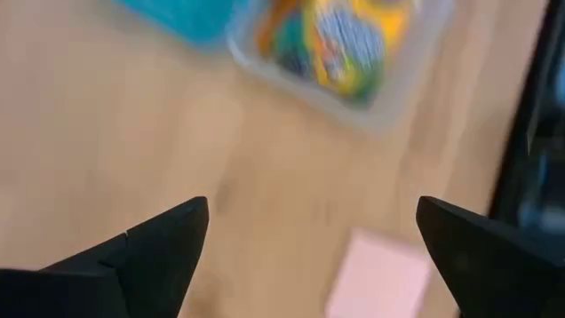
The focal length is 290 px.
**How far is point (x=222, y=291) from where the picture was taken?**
8.1in

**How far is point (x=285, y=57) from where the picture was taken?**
8.3in

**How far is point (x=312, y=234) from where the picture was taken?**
8.6in

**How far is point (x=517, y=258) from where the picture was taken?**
2.5in

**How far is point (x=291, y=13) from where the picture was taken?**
8.2in

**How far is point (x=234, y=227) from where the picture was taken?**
8.3in

